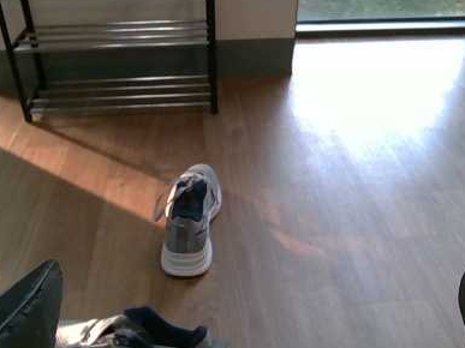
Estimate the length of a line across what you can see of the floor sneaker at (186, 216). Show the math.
Actual span ~ 18.9 cm
Opposite edges: (176, 275), (195, 164)
Span in the image = sqrt((195 - 176)**2 + (275 - 164)**2) = 113 px
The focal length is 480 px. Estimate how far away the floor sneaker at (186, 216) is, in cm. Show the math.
Distance = focal length * actual span / span in the image = 480 * 18.9 / 113 = 80.3 cm
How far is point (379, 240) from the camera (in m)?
0.871
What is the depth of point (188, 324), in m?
0.716
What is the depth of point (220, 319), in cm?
72.3
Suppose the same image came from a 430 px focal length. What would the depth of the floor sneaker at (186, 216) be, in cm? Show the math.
Distance = focal length * actual span / span in the image = 430 * 18.9 / 113 = 71.9 cm
